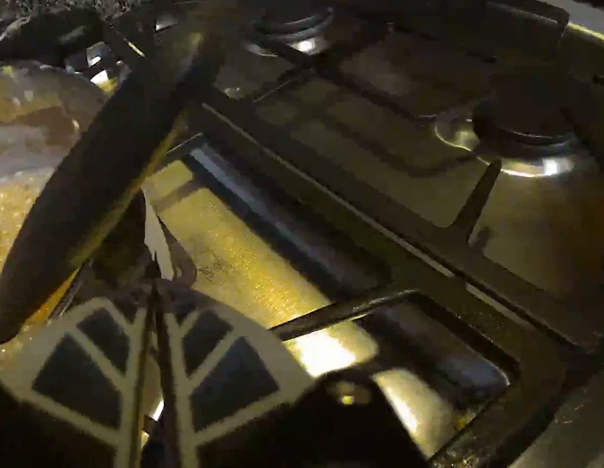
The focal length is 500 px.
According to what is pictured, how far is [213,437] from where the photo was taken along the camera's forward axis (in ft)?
0.240

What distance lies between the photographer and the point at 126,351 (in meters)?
0.091

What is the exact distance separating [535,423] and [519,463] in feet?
0.067

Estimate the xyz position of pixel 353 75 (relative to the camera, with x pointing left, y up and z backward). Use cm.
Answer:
(-3.8, 10.5, -34.4)

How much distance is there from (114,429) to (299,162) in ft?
0.735

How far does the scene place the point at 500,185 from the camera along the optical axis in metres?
0.312

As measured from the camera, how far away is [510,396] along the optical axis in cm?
19.3

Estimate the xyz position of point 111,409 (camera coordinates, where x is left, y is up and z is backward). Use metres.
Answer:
(0.029, -0.029, -0.077)

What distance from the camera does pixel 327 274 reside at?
286mm

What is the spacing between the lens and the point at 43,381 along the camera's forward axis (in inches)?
3.10

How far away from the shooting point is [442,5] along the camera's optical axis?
38.5 cm

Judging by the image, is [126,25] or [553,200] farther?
[126,25]

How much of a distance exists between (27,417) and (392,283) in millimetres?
177

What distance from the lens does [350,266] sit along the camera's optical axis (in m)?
0.269

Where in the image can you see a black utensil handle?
(96, 173)

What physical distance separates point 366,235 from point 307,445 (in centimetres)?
17.5

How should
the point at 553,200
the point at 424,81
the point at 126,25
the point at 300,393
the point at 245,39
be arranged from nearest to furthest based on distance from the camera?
the point at 300,393
the point at 553,200
the point at 424,81
the point at 245,39
the point at 126,25
